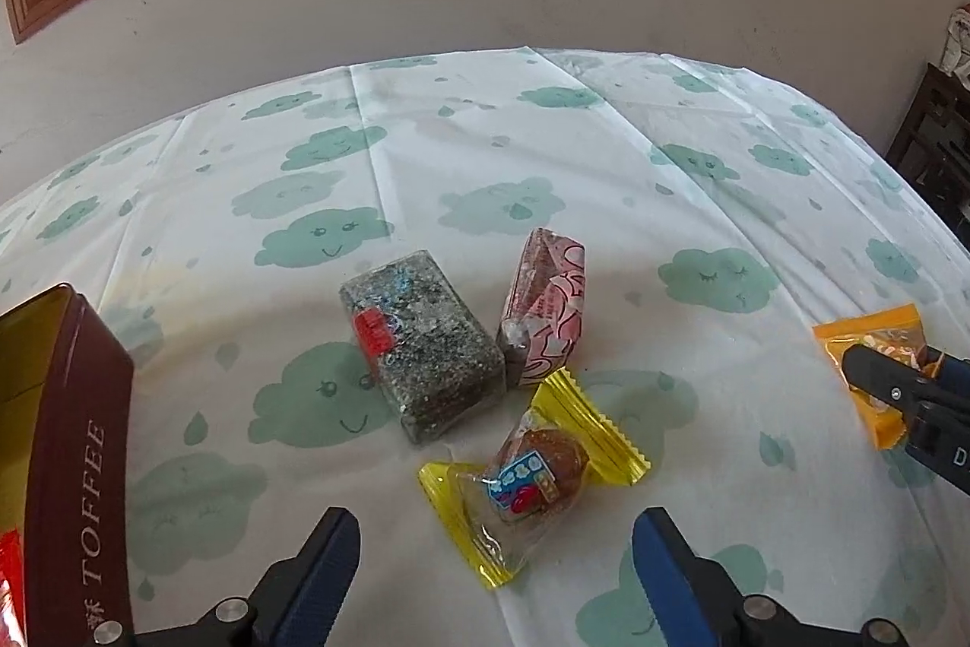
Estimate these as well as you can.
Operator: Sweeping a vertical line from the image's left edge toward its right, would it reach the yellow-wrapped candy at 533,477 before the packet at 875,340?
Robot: Yes.
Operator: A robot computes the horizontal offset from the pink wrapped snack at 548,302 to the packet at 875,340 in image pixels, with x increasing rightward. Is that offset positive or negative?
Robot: Positive.
